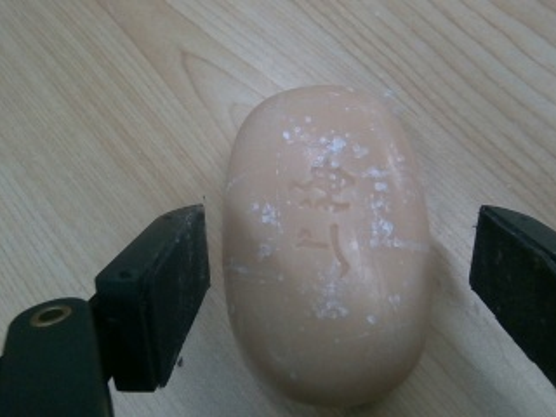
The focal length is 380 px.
How far away from the viewer does the point at (416,346) sit?
Options: 9.2 cm | 15.5 cm
Answer: 9.2 cm
What is the direct line distance between the point at (179,25) and the point at (233,304)?
Options: 8.1 cm | 11.4 cm
Answer: 11.4 cm
Distance from the point at (414,197) to the point at (416,346)?
Options: 3.9 cm | 2.6 cm
Answer: 3.9 cm
What's the range from the camera to the point at (233,304)?
Options: 10.0 cm | 4.9 cm | 1.2 cm | 2.4 cm
Answer: 10.0 cm
Give me the range from the camera to the point at (179,25).
Options: 21.8 cm | 15.2 cm
Answer: 15.2 cm
Which is closer: the point at (414,197), the point at (106,33)?
Options: the point at (106,33) | the point at (414,197)
Answer: the point at (414,197)
